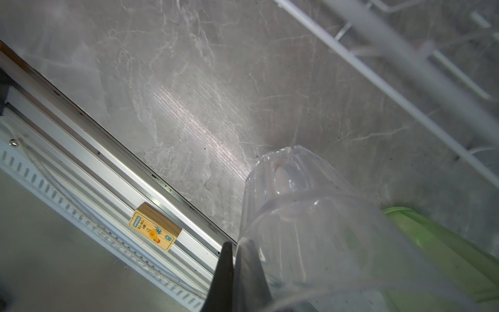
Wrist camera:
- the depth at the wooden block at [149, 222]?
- ~214 mm
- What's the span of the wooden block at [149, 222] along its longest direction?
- ~58 mm
